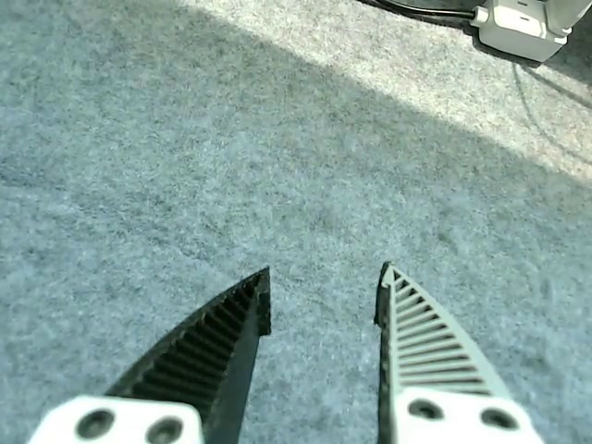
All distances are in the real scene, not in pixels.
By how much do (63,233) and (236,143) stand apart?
3.29 inches

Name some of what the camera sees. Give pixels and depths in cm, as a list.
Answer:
- white connector block (519, 20): 24.2 cm

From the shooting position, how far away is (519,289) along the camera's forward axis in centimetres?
20.8

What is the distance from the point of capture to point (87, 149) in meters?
0.184

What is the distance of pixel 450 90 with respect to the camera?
0.789ft

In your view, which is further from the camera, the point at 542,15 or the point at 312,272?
the point at 542,15

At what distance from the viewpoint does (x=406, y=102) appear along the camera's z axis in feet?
0.757

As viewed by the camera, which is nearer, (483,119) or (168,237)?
(168,237)

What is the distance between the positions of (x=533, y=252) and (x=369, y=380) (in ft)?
0.369

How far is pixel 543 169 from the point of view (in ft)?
0.777

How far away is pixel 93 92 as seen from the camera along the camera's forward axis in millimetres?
194

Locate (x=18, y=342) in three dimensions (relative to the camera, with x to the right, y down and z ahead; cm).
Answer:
(-10.1, 4.3, 15.3)

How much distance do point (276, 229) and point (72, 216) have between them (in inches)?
3.33

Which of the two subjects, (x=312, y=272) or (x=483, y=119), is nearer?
(x=312, y=272)

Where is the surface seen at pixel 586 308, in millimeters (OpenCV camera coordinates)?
(149, 43, 213)

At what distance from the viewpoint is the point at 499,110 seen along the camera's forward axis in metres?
0.243

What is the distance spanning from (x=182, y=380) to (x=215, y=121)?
0.143 metres

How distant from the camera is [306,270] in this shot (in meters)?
0.186
